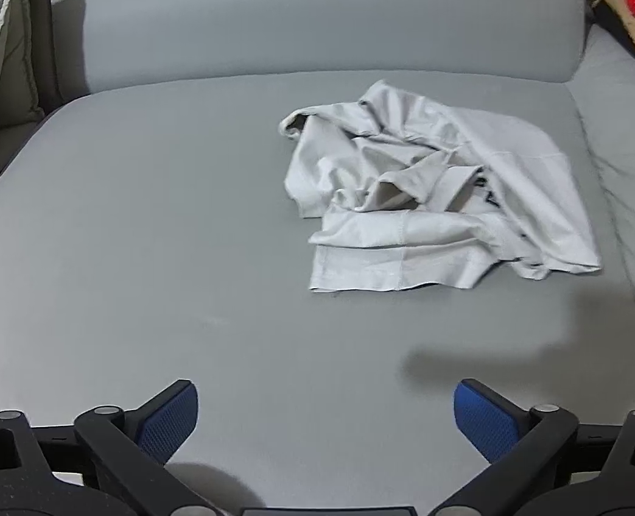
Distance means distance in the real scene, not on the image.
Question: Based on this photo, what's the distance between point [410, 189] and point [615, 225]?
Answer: My estimate is 228 millimeters.

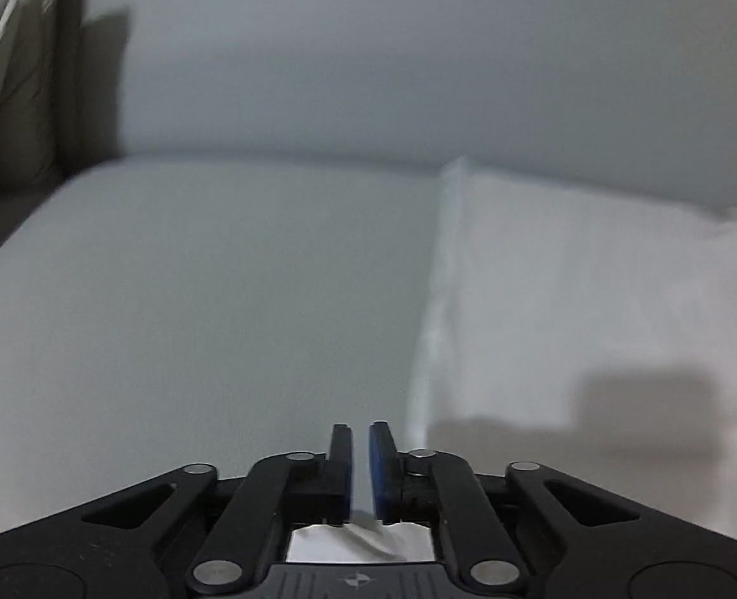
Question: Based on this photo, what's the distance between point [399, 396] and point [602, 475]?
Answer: My estimate is 106 millimeters.

